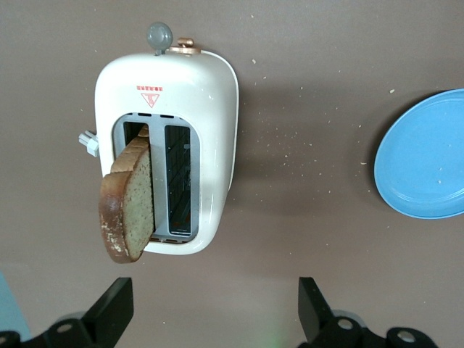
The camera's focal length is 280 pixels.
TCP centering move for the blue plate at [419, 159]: Right by 29 centimetres / up by 7 centimetres.
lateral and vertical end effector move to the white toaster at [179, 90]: Left by 4 centimetres / up by 13 centimetres.
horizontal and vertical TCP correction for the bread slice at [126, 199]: Left by 8 centimetres / up by 4 centimetres.
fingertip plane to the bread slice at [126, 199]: 7 centimetres.
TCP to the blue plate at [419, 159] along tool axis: 26 centimetres.
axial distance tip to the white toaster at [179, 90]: 10 centimetres.
